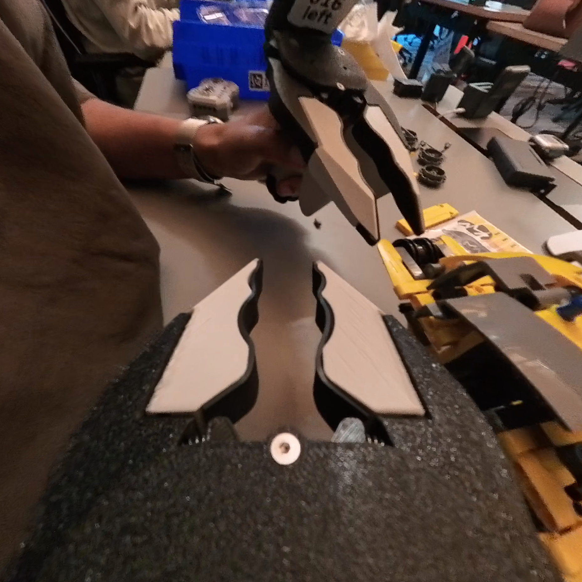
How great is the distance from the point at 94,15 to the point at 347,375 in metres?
1.295

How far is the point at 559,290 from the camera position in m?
0.093

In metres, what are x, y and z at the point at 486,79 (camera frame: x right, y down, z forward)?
(1.525, -1.658, 1.960)

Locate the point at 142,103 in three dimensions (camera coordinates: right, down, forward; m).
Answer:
(-0.254, -0.320, 0.427)

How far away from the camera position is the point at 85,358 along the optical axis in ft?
0.420

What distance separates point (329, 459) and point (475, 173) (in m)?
0.499

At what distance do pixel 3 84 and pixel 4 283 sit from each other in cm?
8.2

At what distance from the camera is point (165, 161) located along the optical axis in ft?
0.873

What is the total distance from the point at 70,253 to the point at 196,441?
12.7 centimetres

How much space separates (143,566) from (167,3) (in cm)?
139.7

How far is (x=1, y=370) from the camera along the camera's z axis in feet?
0.309

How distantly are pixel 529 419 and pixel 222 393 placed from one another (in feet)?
0.421

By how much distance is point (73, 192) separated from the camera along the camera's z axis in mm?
134

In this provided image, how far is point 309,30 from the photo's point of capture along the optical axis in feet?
0.582

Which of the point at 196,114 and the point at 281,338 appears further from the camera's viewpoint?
the point at 196,114

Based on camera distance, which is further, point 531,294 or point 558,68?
point 558,68

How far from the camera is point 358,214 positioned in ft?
0.489

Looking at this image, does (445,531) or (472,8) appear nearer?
(445,531)

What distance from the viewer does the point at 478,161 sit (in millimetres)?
423

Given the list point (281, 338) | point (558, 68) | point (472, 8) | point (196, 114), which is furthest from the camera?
point (472, 8)

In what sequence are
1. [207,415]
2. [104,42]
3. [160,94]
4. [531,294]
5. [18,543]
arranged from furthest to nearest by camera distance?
[104,42] > [160,94] > [18,543] > [531,294] > [207,415]

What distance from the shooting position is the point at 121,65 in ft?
2.644

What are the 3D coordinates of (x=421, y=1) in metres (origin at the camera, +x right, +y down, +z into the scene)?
(1.084, -2.411, 2.077)
